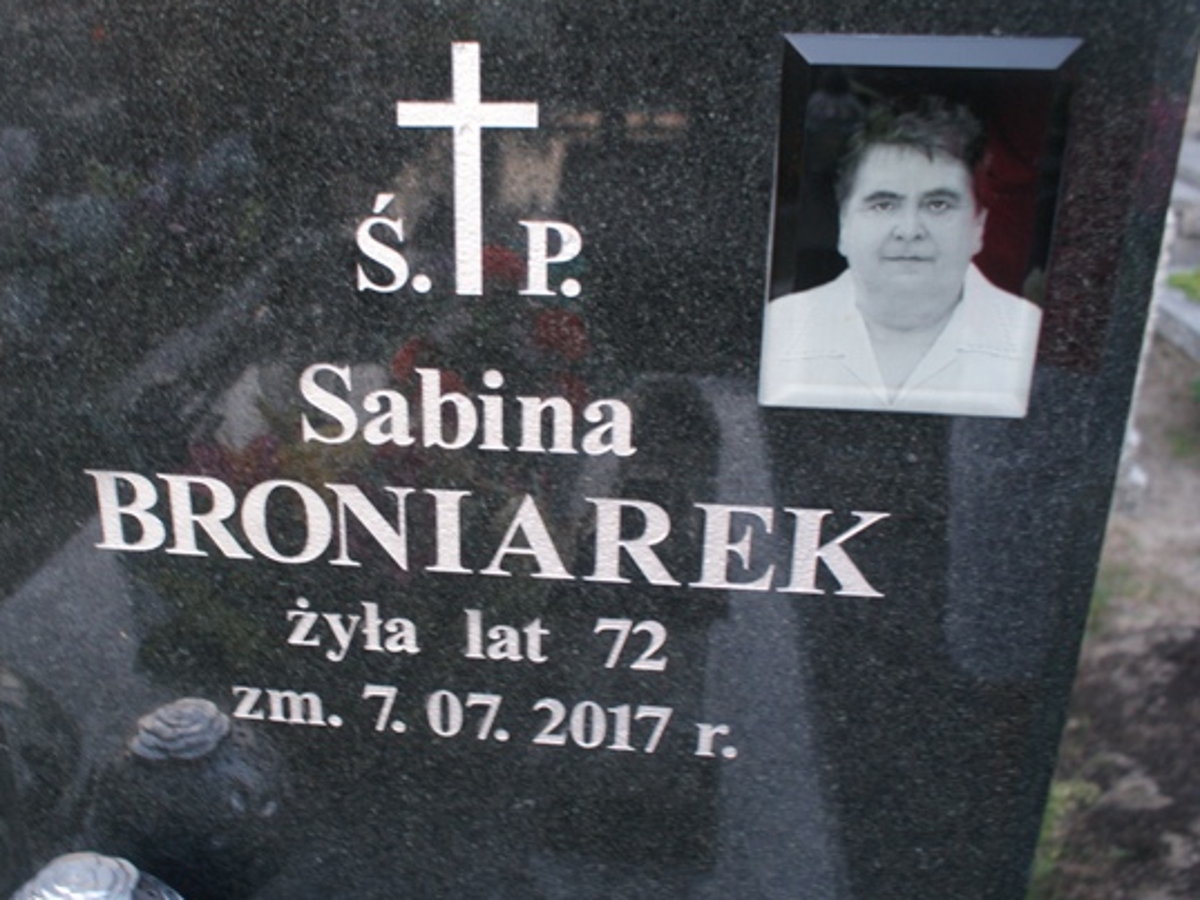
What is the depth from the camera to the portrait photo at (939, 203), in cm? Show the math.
Edge pixels: (920, 36), (920, 414)
True size across the line of sight ≈ 18.2 cm
Size in pixels = 414 − 36 = 378 px
Focal length ≈ 1190 px
Distance from the camera = focal length × true size ÷ size in pixels = 1190 × 18.2 ÷ 378 = 57.3 cm
